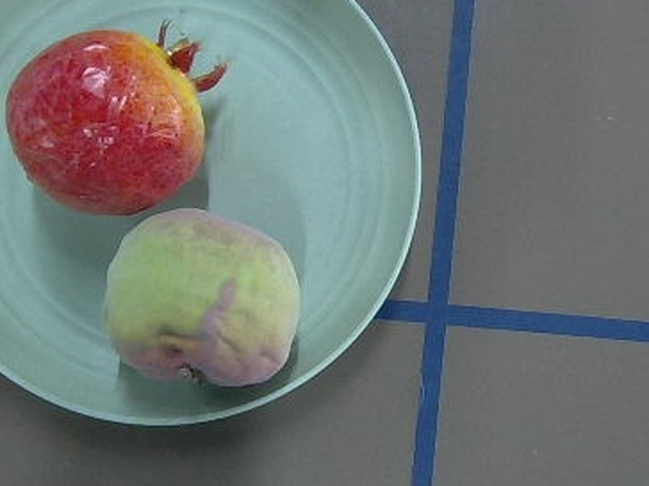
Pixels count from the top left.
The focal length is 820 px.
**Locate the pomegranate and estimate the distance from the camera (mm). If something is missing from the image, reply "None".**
(102, 120), 331 millimetres

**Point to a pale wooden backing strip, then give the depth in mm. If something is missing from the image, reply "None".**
None

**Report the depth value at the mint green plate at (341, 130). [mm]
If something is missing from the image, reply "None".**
393

